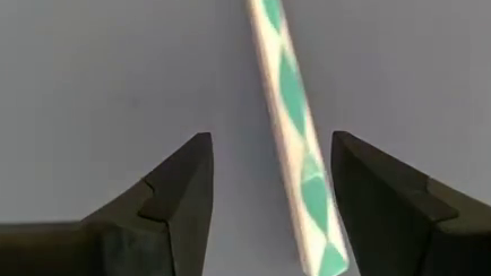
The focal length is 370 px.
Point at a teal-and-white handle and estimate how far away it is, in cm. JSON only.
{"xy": [287, 94], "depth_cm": 12.4}
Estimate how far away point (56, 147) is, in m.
0.13
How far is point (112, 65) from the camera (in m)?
0.13
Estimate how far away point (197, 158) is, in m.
0.09
